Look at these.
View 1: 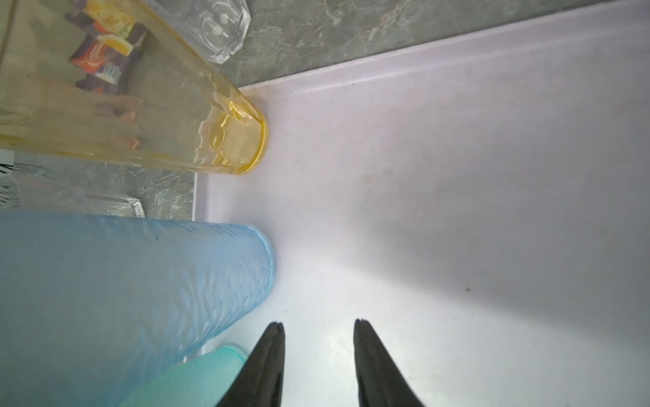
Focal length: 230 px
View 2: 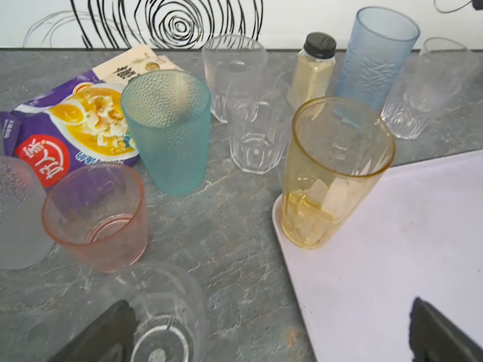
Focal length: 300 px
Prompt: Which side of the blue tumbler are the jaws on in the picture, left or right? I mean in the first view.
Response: right

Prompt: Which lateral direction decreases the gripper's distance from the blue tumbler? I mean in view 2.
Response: right

